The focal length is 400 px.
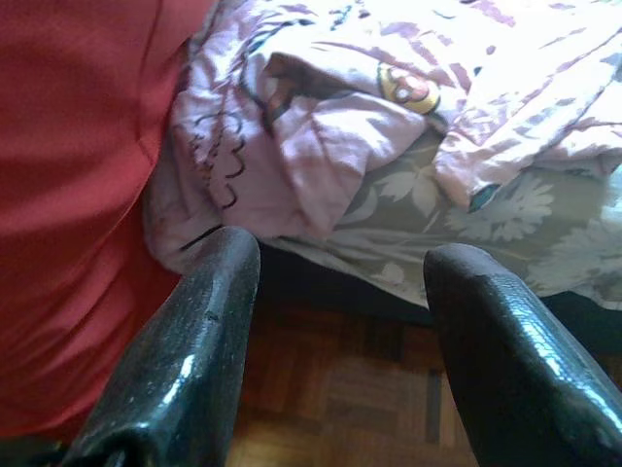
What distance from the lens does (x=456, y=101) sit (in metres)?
0.407

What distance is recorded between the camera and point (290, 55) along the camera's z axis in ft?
1.284

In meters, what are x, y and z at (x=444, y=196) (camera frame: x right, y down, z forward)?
(0.137, -0.040, 0.424)

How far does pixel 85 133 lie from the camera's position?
286 millimetres

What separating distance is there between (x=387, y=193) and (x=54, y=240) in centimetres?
31.3

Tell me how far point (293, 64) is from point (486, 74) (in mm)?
204

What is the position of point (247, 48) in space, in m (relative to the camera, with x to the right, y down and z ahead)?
(-0.088, -0.232, 0.492)

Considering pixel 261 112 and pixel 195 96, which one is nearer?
pixel 261 112

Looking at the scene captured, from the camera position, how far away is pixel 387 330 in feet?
2.535

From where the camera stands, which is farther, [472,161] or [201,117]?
[201,117]

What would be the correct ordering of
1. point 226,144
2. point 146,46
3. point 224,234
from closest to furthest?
point 224,234 < point 146,46 < point 226,144

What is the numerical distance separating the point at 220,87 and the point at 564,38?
0.390 metres

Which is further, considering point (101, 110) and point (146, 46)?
point (146, 46)

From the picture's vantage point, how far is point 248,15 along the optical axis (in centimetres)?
54.1

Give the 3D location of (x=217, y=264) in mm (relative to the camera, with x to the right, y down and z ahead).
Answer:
(-19, 6, 76)

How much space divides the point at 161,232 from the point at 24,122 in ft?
0.970

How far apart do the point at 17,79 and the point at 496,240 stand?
445 mm

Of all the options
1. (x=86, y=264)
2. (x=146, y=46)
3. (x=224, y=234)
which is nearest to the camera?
(x=224, y=234)

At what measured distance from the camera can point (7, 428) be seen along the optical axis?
40.4 centimetres

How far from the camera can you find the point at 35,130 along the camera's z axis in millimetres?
233

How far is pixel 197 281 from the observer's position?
0.070m

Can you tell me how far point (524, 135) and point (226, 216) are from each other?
0.325 m

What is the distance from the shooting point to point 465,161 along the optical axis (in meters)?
0.381
